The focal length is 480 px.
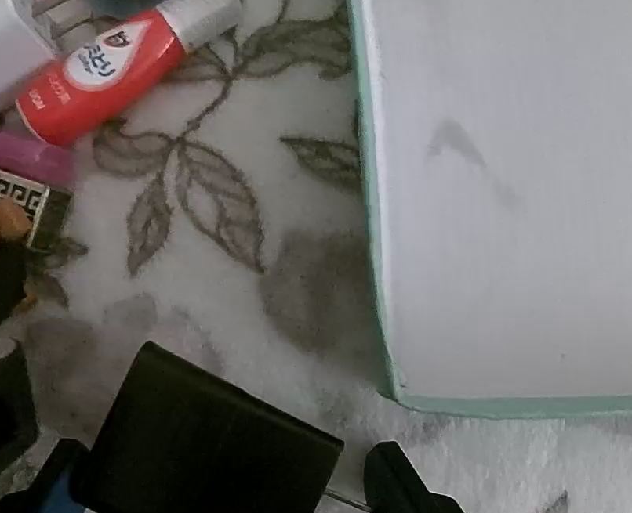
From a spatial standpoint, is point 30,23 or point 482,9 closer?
point 30,23

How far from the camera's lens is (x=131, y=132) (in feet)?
0.461

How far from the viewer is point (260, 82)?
142 mm

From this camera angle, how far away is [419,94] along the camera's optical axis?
136 millimetres

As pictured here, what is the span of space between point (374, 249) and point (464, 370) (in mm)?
48

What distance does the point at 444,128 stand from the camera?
134 millimetres

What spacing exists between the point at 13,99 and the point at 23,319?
78 millimetres

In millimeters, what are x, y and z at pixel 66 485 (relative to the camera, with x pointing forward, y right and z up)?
(84, -52, -49)

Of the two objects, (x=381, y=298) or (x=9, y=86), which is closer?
(x=381, y=298)

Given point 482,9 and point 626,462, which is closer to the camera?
point 626,462

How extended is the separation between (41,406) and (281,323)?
78 millimetres

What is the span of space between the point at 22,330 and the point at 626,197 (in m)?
0.195

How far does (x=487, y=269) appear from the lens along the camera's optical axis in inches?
5.00

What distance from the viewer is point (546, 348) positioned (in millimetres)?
123

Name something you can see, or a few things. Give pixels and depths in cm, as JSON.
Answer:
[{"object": "tray", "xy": [360, 26], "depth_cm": 11.3}, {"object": "black charger", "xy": [214, 463], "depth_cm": 9.6}]

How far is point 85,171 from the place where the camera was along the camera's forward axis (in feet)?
0.456

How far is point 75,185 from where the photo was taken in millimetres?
138

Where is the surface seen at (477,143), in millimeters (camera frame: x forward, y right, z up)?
(133, 47, 33)
